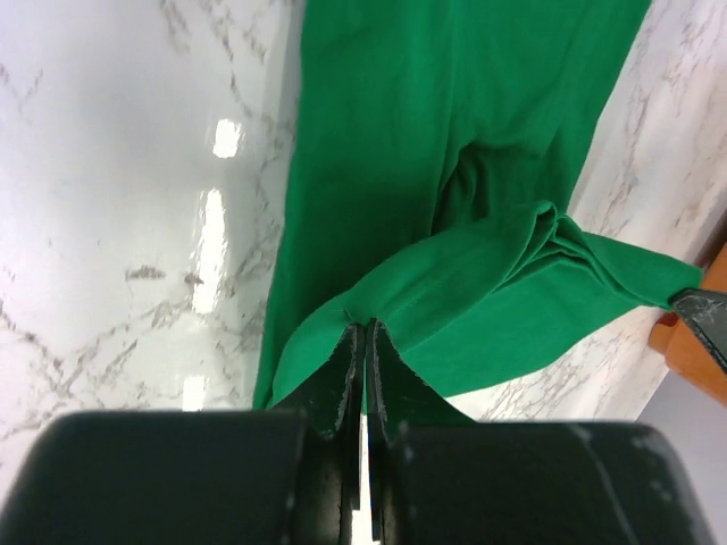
Judging by eye, the spot at column 382, row 173 is 8.1 inches from the camera.
The offset in depth of the spot at column 503, row 184 relative to the spot at column 471, row 50 is 2.0 inches.
From the lens, the spot at column 248, row 42 is about 6.4 inches away.
The camera's distance to the spot at column 691, row 75 comes out to 12.9 inches.
Between the spot at column 97, row 125 and the spot at column 585, row 69, the one that lies farther from the camera is the spot at column 585, row 69.
Between the spot at column 691, row 75 and the spot at column 585, row 69, the distance is 5.4 inches.
The Euclidean distance from the spot at column 382, row 173 to the spot at column 471, row 50 measures 2.8 inches.
